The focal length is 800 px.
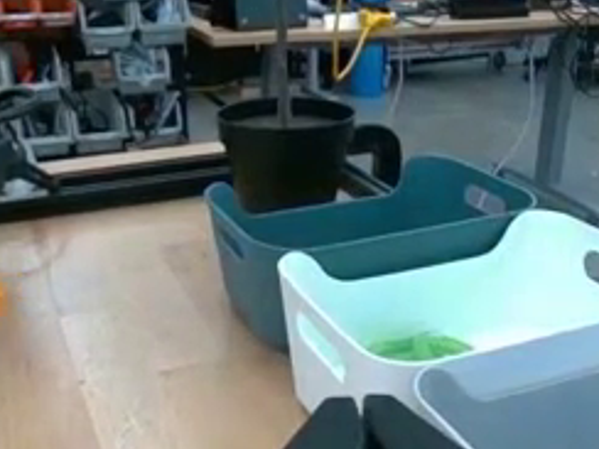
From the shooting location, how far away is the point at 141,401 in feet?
1.469

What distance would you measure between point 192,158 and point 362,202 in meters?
0.287

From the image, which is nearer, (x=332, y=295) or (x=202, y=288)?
(x=332, y=295)

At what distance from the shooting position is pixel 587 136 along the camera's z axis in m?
3.993

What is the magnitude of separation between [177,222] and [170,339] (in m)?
0.217

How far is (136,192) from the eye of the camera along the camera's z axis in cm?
76.2

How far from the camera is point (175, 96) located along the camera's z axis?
8.071ft

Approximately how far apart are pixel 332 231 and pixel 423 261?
131 mm

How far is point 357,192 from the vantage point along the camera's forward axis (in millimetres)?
763

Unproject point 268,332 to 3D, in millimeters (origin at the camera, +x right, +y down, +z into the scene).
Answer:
(-20, 69, 496)

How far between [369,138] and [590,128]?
3.583 meters

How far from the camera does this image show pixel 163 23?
2.288 m

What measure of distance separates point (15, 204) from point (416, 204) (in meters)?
0.365

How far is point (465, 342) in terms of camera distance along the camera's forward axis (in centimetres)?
50.1

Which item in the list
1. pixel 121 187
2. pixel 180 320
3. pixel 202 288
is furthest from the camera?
pixel 121 187

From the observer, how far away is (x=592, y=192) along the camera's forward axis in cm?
325.2

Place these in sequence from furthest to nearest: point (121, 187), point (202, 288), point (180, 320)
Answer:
point (121, 187)
point (202, 288)
point (180, 320)

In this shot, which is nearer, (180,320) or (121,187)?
(180,320)

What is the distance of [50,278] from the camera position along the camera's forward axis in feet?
1.985

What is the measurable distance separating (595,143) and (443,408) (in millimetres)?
3801

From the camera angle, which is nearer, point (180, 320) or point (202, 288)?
point (180, 320)

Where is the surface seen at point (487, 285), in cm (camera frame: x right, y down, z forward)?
(11.8, 4.0, 50.3)

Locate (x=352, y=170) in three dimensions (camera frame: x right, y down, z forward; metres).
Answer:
(0.051, -0.051, 0.789)
